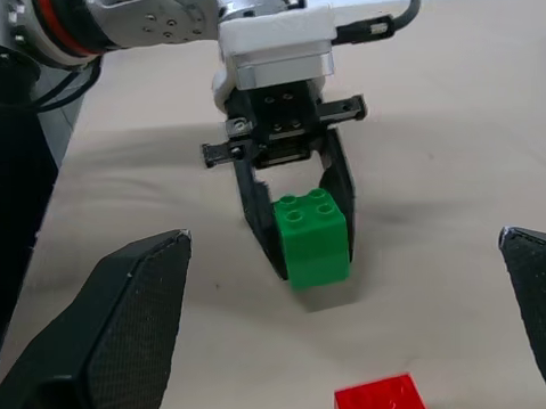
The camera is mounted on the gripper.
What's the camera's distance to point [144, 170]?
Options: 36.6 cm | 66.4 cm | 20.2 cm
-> 36.6 cm
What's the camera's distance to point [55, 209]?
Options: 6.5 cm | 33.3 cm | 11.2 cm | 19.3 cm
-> 33.3 cm
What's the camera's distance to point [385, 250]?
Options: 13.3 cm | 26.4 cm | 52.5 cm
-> 26.4 cm
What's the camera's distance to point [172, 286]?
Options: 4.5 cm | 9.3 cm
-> 9.3 cm
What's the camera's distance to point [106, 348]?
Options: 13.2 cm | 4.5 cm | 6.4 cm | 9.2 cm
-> 6.4 cm
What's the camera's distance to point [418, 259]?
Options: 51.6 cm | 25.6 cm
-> 25.6 cm
